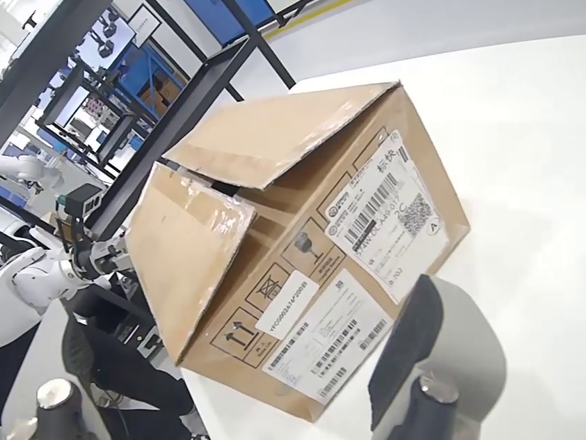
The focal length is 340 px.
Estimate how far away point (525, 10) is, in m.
1.20
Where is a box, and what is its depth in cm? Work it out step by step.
Location: (271, 287)
Endpoints: (176, 362), (404, 91)
Size in the image = √((404 − 176)² + (362 − 91)²) = 354 px
Real size ≈ 22.4 cm
Depth = focal length × real size / size in the image = 340 × 22.4 / 354 = 21.5 cm
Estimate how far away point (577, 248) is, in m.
0.23
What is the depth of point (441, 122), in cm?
37.3
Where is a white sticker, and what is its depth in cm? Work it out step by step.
Location: (344, 324)
Endpoints: (292, 387), (369, 294)
Size in the image = √((369 − 292)² + (387 − 294)²) = 121 px
Real size ≈ 9.6 cm
Depth = focal length × real size / size in the image = 340 × 9.6 / 121 = 27.0 cm
